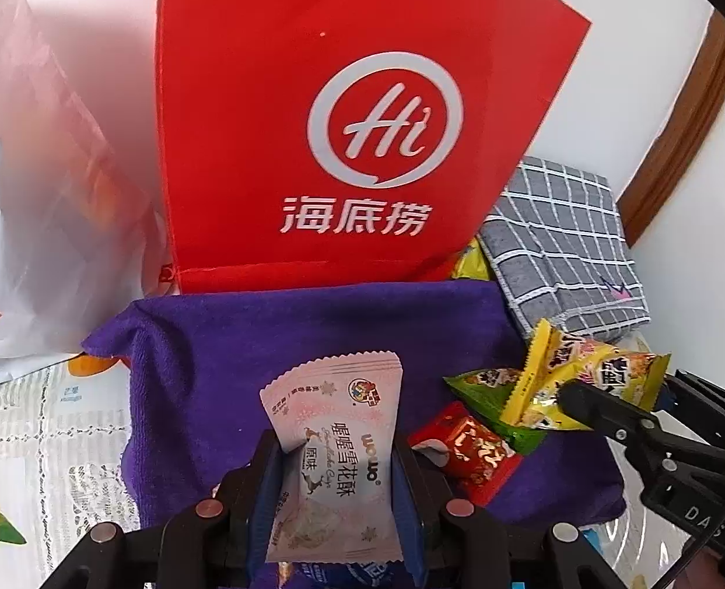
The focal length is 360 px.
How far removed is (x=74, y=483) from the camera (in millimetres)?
135

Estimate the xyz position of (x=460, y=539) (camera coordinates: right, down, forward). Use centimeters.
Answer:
(2.2, 4.9, 5.9)

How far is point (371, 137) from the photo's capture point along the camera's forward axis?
6.84 inches

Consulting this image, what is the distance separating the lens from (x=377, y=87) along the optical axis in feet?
0.49

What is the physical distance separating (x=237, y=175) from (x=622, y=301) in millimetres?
441

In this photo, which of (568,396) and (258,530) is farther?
(568,396)

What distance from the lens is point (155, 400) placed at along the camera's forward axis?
165 mm

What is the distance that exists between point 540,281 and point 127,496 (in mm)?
340

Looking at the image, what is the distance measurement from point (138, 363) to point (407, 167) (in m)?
0.19

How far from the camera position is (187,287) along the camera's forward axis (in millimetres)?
211

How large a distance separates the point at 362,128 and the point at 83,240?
155 mm

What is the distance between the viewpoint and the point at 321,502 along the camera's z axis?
0.09 m

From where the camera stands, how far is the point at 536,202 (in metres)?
0.37

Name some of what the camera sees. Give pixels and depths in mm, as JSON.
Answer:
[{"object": "red packet", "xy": [466, 455], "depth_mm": 200}, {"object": "purple towel", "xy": [221, 364], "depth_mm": 215}, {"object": "pale pink snack packet", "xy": [339, 458], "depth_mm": 94}]

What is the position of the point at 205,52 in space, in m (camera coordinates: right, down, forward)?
(-0.059, -0.102, 0.111)

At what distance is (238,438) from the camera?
0.618 feet

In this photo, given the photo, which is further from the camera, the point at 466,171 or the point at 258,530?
the point at 466,171

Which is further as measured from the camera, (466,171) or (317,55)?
(466,171)
